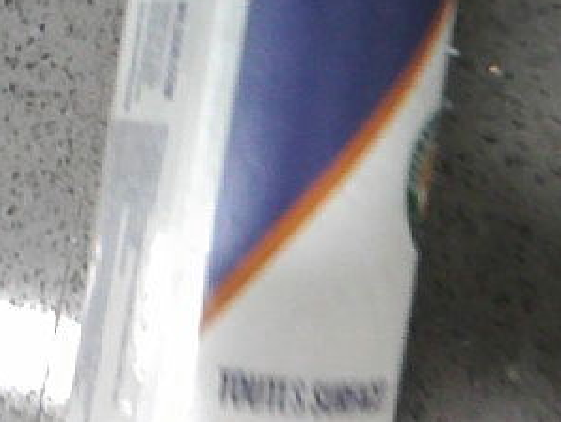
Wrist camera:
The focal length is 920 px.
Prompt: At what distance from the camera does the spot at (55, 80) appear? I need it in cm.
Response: roughly 26.0 cm

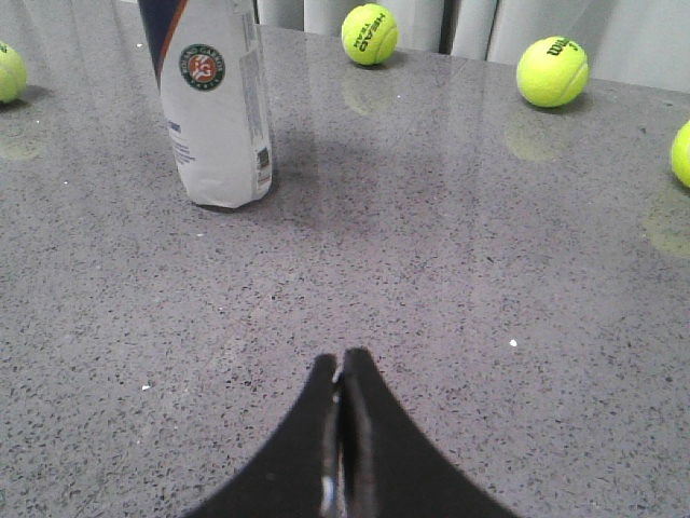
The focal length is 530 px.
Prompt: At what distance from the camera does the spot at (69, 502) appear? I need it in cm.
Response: roughly 24.5 cm

